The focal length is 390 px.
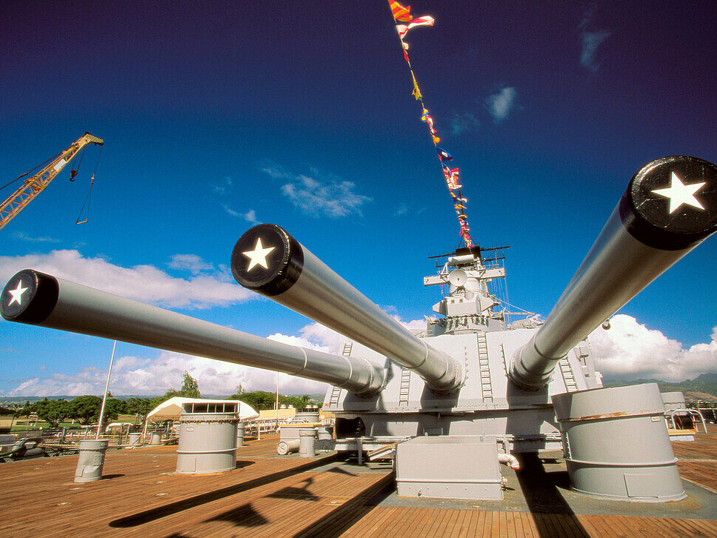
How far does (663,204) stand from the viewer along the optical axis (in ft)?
5.03

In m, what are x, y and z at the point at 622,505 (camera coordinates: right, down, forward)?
(3.24, 2.91, 4.80)

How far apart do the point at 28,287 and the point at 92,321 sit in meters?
0.41

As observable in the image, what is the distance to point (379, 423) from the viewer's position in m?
8.87

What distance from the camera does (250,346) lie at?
166 inches

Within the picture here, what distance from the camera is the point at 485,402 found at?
7.82 meters

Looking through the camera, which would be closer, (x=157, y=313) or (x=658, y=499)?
(x=157, y=313)

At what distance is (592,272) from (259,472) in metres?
8.13

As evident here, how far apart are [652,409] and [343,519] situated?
13.7 ft

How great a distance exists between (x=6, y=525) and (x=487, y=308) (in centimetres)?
1162

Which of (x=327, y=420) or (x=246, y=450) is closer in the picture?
(x=246, y=450)

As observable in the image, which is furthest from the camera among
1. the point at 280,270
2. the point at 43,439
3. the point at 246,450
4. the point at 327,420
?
the point at 327,420

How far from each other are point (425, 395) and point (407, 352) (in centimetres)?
477

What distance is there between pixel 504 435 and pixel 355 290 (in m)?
6.04

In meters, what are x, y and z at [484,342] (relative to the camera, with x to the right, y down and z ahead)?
(3.03, 1.78, 9.38)

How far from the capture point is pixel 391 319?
3260mm

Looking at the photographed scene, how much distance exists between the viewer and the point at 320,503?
5.44 meters

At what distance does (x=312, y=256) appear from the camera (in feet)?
7.11

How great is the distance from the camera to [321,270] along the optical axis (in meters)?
2.20

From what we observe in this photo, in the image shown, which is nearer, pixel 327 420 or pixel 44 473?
pixel 44 473

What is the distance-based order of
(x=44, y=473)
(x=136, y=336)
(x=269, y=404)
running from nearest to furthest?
(x=136, y=336) → (x=44, y=473) → (x=269, y=404)

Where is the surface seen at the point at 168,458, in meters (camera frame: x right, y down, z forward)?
(-5.61, 5.61, 11.56)

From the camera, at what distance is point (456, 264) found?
47.7 feet
